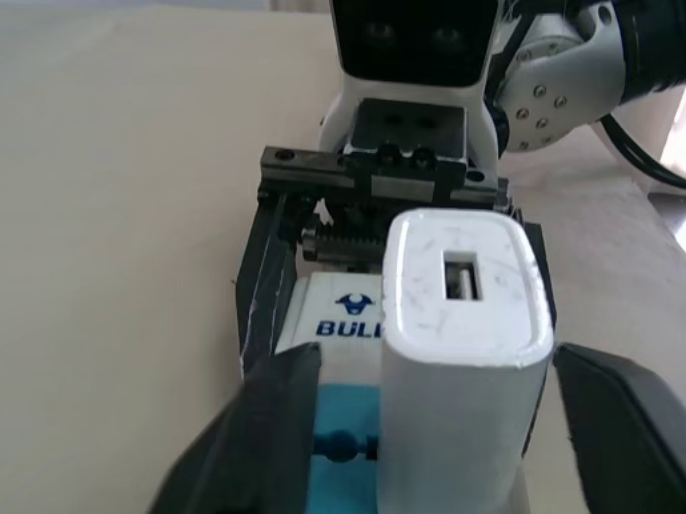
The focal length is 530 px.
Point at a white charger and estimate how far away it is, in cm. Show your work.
Location: (462, 386)
Edge pixels: (381, 375), (543, 380)
Span in the image = √((543 - 381)² + (380 - 375)²) = 162 px
Real span ≈ 2.6 cm
Distance = focal length × real span / span in the image = 530 × 2.6 / 162 = 8.5 cm
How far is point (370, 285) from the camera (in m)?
0.158
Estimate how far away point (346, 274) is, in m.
0.161
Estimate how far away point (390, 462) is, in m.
0.099
